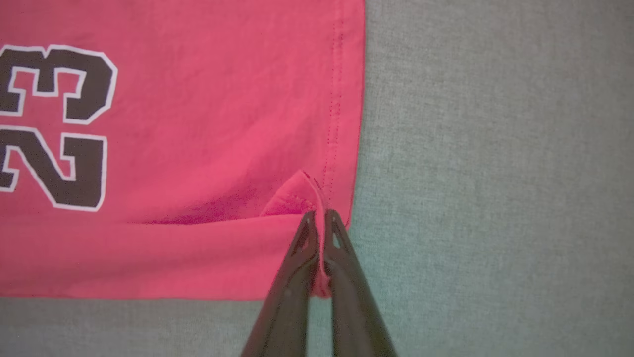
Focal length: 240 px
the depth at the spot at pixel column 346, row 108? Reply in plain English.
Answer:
Its depth is about 13.8 centimetres.
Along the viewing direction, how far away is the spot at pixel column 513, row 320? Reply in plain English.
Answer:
Its depth is about 15.3 centimetres.
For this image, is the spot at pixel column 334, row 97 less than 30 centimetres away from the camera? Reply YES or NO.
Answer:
YES
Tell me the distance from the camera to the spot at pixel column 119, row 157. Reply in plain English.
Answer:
Somewhere near 13.4 centimetres.
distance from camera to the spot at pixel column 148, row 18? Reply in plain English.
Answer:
Depth: 13.2 centimetres.
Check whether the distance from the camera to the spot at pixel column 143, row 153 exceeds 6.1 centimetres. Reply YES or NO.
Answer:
YES
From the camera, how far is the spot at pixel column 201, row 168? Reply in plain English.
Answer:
About 13.5 centimetres.
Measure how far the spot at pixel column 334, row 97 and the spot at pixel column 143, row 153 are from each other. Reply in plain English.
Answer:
11.1 centimetres or so.
